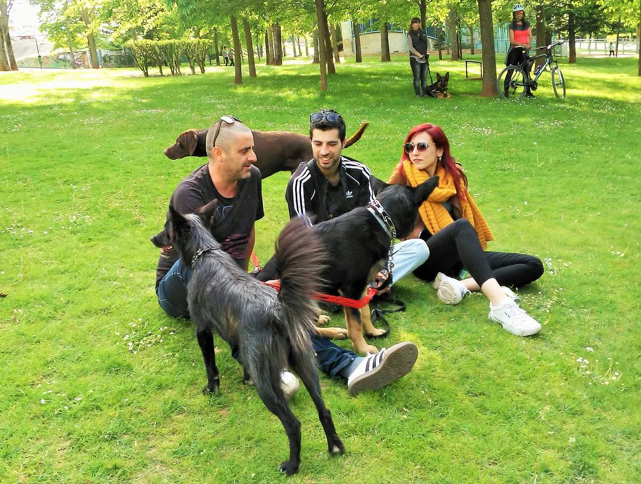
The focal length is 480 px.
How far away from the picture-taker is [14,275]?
17.5ft

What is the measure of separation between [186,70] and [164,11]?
4450 millimetres

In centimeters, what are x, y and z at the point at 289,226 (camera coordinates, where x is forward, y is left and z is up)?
(262, 17, 8)

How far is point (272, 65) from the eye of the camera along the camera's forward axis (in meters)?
33.6

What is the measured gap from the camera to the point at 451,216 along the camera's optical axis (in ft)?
16.0

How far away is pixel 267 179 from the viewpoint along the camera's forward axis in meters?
9.02

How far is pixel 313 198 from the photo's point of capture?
169 inches

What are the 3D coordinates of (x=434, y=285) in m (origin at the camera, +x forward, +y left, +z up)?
(4.85, -1.15, -0.44)

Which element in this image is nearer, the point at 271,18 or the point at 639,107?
the point at 639,107

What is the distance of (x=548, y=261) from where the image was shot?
213 inches

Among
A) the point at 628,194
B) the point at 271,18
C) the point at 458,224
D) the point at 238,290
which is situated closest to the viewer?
the point at 238,290

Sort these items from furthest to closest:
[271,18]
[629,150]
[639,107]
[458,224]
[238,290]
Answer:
[271,18] > [639,107] > [629,150] > [458,224] > [238,290]

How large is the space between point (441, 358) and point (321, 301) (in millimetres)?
1089

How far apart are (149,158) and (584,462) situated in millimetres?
9023

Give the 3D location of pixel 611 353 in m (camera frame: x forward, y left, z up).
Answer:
(3.76, -2.29, -0.88)

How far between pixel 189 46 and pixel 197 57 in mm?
800

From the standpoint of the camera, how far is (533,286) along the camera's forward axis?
193 inches

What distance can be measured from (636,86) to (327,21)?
12.6m

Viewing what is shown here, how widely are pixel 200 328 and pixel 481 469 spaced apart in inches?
76.6

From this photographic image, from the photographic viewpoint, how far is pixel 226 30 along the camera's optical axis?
2569 cm

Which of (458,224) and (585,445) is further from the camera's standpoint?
(458,224)

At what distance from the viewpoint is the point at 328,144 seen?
400cm

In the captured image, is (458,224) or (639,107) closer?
(458,224)
